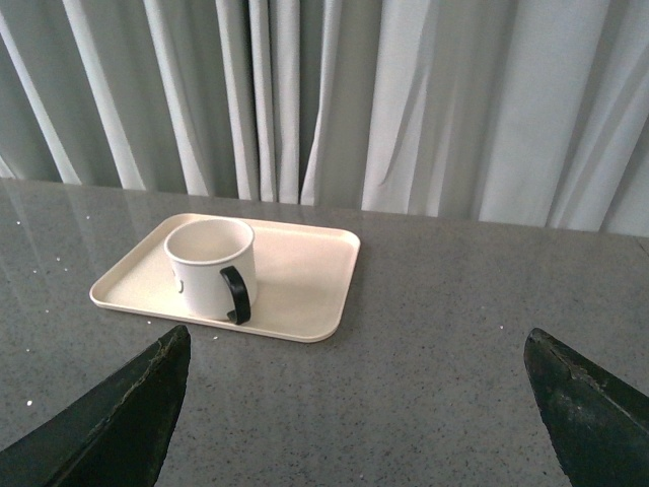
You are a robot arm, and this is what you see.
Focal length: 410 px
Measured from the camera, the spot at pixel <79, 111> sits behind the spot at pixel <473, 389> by 349 mm.
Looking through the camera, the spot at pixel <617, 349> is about 415 mm away.
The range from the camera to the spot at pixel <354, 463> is 316 mm.
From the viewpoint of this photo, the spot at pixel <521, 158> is 568 mm away.
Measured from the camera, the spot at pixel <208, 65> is 627 mm away.
